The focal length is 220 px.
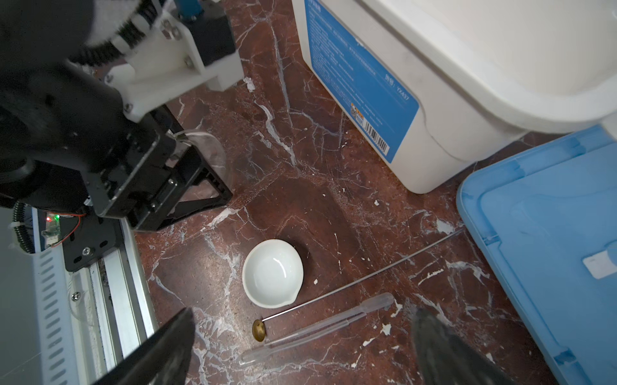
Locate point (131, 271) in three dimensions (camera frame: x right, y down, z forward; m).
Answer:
(-0.210, 0.091, 0.271)

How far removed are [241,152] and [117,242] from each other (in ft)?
0.63

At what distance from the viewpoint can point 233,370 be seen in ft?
0.74

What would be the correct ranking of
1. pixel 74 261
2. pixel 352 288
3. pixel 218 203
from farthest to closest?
pixel 74 261 → pixel 352 288 → pixel 218 203

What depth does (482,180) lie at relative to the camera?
0.25 meters

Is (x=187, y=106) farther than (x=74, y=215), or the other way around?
(x=187, y=106)

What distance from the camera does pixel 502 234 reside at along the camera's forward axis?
0.768ft

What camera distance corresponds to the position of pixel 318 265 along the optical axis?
0.25m

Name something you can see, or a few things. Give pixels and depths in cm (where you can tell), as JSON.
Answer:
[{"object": "clear pipette", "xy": [317, 329]}, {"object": "thin rod", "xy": [368, 276], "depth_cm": 23.7}]

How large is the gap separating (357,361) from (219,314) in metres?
0.15

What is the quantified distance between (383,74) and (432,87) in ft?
0.17

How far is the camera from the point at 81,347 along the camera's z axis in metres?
0.25

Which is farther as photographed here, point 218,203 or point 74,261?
point 74,261

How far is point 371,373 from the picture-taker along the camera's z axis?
213 mm

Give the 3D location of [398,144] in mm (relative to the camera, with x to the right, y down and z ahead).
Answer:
(102, -47, 224)

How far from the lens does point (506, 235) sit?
0.23 metres

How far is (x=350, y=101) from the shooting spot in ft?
0.88

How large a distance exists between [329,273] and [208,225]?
0.532 ft
